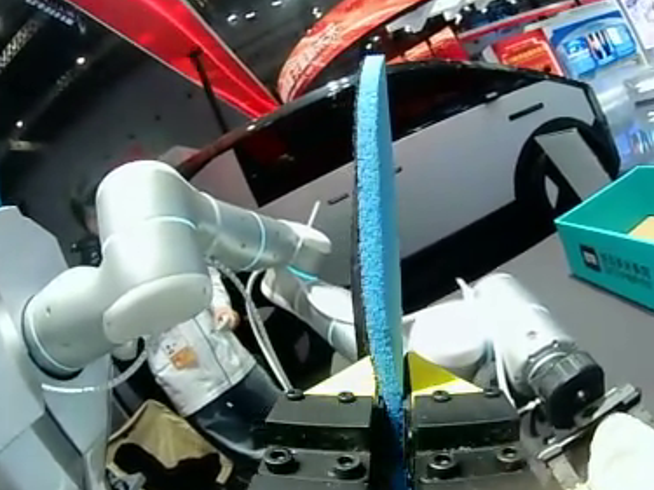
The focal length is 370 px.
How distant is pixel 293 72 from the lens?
6020 millimetres

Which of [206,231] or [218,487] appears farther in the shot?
[218,487]

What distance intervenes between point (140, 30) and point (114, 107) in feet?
5.087

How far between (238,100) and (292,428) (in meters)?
6.866

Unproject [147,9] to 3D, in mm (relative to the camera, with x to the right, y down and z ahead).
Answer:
(-2970, -3476, 4386)

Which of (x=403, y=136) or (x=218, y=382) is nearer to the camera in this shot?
(x=218, y=382)

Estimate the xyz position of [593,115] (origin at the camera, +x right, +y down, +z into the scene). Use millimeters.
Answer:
(2220, -1091, 2393)

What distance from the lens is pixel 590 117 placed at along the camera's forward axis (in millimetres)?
2388

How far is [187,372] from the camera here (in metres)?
1.230

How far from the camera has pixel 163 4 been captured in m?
4.477

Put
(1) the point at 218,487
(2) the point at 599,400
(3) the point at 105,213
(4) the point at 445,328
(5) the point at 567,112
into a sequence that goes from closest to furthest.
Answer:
(2) the point at 599,400, (3) the point at 105,213, (4) the point at 445,328, (1) the point at 218,487, (5) the point at 567,112

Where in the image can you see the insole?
[372, 222]

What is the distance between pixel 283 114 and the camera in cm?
261.3

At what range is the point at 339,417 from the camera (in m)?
0.082

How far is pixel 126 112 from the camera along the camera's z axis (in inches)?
224.43

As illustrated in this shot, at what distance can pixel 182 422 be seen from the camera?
174.9 centimetres

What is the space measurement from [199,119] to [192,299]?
647.1 centimetres

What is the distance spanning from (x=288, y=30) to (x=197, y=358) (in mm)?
6327
